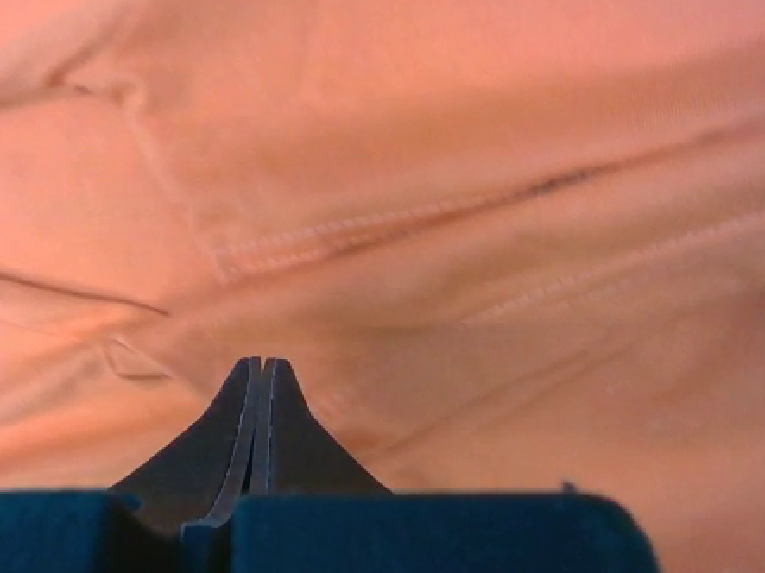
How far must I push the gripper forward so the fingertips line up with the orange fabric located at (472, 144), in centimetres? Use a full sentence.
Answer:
To be level with the orange fabric located at (472, 144), the gripper must still advance 5.7 centimetres.
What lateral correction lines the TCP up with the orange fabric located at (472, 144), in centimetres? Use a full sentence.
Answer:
The lateral shift required before the jaws line up with the orange fabric located at (472, 144) is 5.2 centimetres to the right.
